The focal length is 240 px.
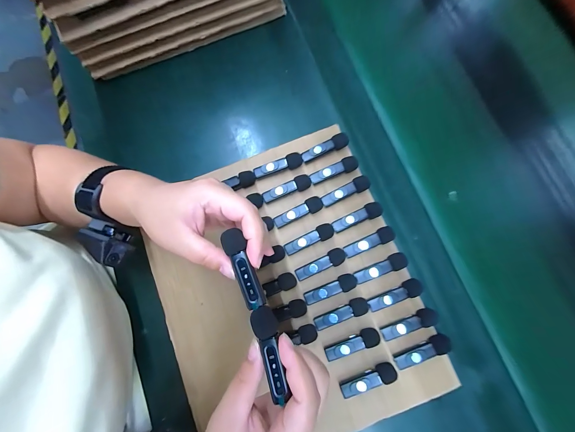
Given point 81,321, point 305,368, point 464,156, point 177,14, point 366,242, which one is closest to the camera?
point 305,368

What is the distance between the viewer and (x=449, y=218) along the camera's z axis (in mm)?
346

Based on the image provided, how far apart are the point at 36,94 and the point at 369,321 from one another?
171.9 cm

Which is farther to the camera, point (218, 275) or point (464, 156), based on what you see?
point (464, 156)

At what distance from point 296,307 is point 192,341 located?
0.427 feet

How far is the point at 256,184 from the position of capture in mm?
329

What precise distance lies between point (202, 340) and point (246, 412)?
14.0cm

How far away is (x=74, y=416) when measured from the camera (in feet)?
0.609

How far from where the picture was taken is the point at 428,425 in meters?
0.271

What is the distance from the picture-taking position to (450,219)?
13.62 inches

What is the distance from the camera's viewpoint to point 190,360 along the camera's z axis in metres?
0.282

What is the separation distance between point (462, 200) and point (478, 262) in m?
0.088

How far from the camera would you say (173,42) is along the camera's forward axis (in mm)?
354

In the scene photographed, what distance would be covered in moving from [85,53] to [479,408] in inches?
25.59

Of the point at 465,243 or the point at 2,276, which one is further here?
the point at 465,243

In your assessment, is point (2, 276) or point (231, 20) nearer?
point (2, 276)

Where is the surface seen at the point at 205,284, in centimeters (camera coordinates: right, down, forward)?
(-10.3, 8.7, 31.0)

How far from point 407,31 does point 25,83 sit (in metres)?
1.634

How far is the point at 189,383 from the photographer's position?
269 mm

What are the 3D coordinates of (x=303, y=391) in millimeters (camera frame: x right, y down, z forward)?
(11, 117, 164)

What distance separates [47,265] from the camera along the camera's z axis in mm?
210

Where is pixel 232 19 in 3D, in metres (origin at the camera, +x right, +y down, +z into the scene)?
(-0.079, -0.285, 0.355)

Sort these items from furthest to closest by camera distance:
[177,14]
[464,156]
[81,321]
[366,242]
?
[464,156] > [177,14] > [366,242] > [81,321]
